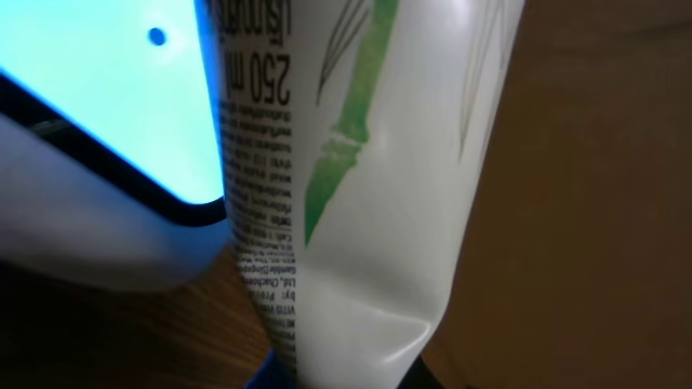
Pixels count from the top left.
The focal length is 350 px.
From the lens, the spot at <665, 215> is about 21.1 cm away.
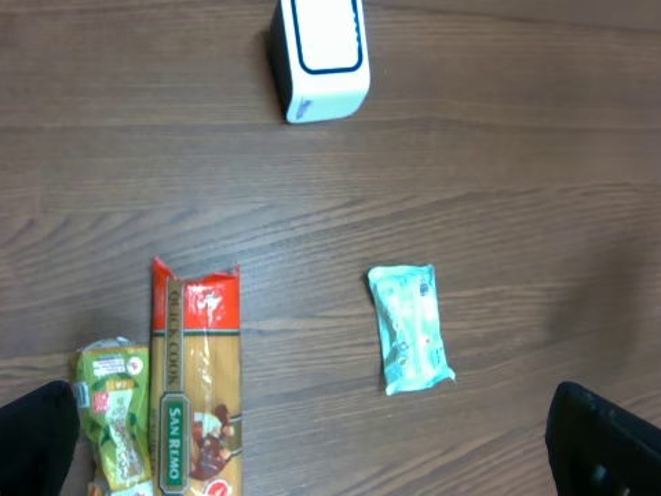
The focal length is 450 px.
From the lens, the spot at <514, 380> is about 53.5 cm away.
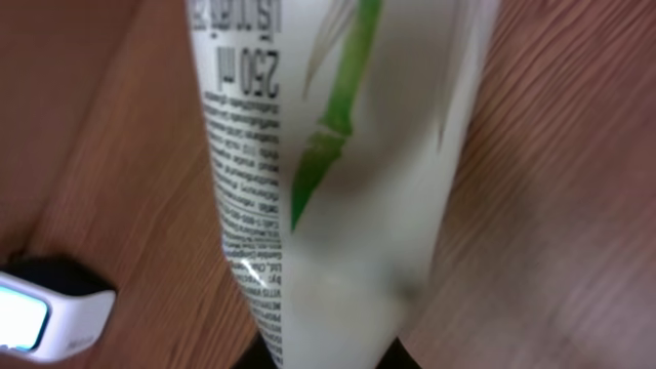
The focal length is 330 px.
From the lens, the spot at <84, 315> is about 38.9 cm away.
